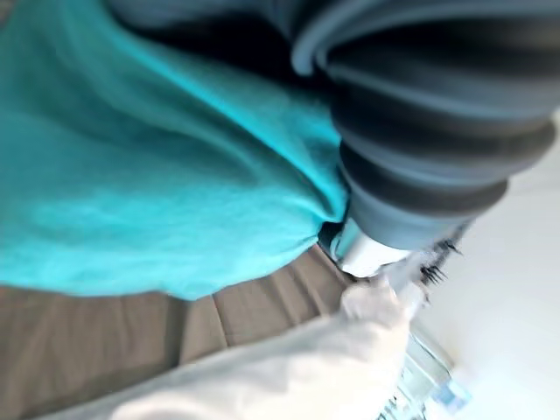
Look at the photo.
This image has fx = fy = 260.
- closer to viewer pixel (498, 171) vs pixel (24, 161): Pixel (498, 171)
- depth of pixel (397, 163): 7cm
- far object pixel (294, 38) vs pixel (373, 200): Pixel (373, 200)
